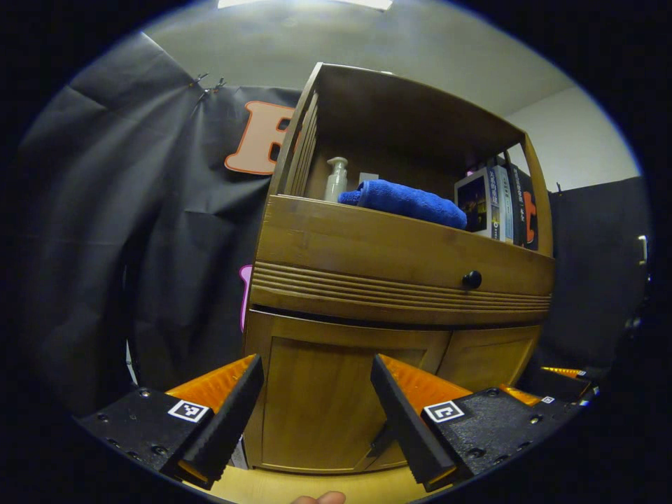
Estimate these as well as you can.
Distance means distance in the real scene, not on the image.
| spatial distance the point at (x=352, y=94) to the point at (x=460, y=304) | 54.7 centimetres |
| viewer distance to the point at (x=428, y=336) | 24.8 centimetres |
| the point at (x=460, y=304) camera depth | 24.5 centimetres |
